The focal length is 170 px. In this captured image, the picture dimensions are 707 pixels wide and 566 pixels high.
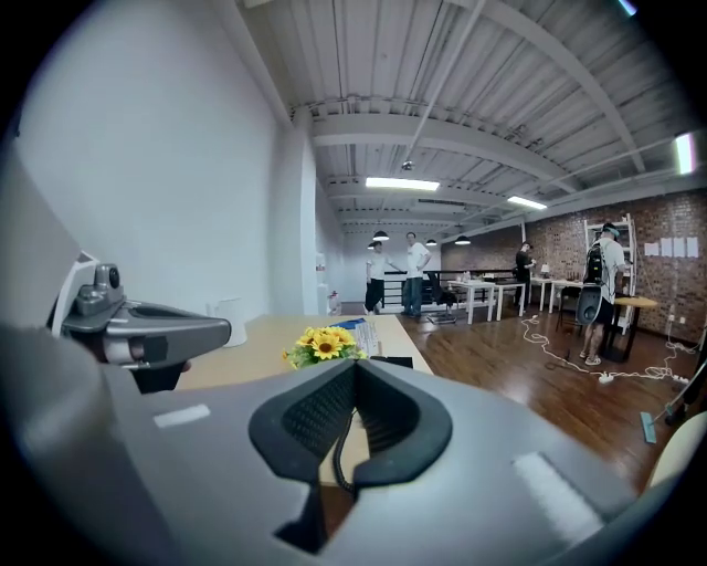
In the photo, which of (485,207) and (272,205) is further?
(485,207)

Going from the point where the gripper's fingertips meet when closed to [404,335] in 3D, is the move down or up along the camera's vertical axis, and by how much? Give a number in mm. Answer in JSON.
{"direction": "down", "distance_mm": 237}

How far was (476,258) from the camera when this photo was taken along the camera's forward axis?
484.1cm

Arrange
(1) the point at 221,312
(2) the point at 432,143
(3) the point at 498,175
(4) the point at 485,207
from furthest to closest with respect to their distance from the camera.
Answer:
1. (4) the point at 485,207
2. (3) the point at 498,175
3. (2) the point at 432,143
4. (1) the point at 221,312

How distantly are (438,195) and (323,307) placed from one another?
3541 millimetres

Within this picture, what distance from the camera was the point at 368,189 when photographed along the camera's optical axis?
3468mm

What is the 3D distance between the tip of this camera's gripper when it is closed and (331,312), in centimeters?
320.1

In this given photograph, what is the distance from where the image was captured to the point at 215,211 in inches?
27.45

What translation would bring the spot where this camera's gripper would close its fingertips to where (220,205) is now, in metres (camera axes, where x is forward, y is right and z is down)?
(0.617, -0.751, -0.455)

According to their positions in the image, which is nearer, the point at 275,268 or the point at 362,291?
the point at 275,268

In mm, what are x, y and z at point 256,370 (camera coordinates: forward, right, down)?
(479, -347, 322)

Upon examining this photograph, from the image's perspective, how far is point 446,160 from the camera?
239.6cm

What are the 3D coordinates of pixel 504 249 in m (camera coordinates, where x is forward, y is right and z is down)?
(4.003, 4.397, -0.852)

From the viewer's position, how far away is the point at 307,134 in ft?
4.631

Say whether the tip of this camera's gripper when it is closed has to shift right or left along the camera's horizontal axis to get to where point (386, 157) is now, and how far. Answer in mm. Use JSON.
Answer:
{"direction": "right", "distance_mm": 498}

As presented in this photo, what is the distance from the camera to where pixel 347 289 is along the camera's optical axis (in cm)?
528.5

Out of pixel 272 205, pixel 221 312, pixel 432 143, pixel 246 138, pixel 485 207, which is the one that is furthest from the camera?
pixel 485 207

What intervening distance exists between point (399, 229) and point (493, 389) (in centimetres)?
483.6

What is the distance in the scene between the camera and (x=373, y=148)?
224.8cm

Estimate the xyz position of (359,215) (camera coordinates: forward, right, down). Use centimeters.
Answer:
(489.1, 6.2, -191.3)

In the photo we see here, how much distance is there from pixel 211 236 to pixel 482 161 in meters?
3.840

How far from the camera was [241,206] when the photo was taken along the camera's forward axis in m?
0.915

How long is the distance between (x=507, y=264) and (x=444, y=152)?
12.539 ft

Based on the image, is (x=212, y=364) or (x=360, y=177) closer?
(x=212, y=364)

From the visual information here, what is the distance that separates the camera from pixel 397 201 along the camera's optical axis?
4310mm

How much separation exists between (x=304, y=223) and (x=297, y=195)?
27.4cm

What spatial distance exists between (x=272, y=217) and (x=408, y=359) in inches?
59.24
